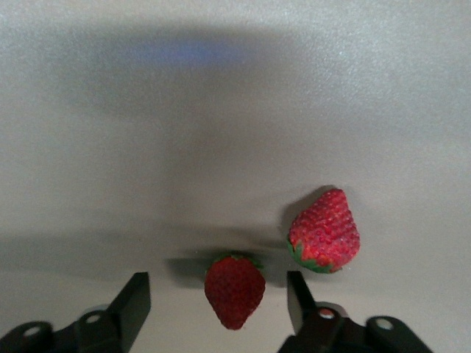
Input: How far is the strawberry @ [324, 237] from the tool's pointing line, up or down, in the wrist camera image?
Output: Up by 0.039 m
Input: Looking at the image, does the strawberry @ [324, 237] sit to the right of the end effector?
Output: Yes
